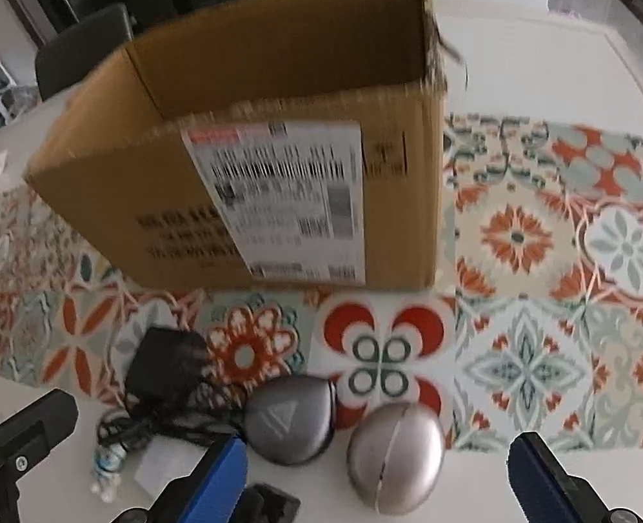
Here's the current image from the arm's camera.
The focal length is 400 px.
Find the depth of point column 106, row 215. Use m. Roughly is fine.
0.21
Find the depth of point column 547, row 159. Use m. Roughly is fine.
0.29
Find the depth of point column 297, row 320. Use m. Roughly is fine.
0.26
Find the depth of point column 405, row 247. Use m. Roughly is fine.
0.21
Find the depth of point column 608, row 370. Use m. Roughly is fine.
0.20
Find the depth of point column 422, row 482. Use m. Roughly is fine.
0.17
